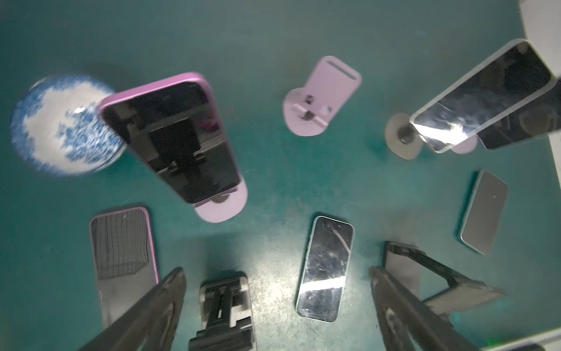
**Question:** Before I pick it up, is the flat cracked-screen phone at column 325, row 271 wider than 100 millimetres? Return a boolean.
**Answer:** False

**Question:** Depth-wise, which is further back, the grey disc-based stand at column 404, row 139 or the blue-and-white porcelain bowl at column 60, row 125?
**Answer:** The grey disc-based stand.

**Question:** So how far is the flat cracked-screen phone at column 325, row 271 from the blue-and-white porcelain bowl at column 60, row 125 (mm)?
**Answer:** 421 millimetres.

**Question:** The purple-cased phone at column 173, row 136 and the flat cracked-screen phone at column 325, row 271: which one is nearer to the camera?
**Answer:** The purple-cased phone.

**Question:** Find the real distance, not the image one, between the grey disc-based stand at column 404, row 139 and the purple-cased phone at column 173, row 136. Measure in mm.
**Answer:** 389 millimetres.

